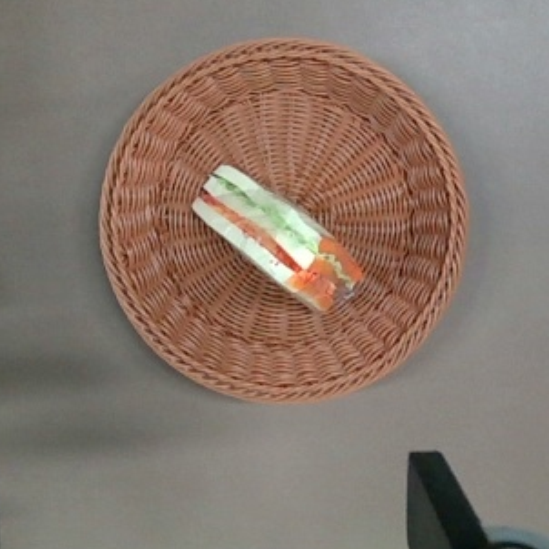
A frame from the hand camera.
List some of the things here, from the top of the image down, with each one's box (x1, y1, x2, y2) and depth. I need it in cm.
1. brown wicker basket: [100, 38, 467, 402]; 59.4 cm
2. wrapped sandwich: [193, 165, 364, 311]; 49.9 cm

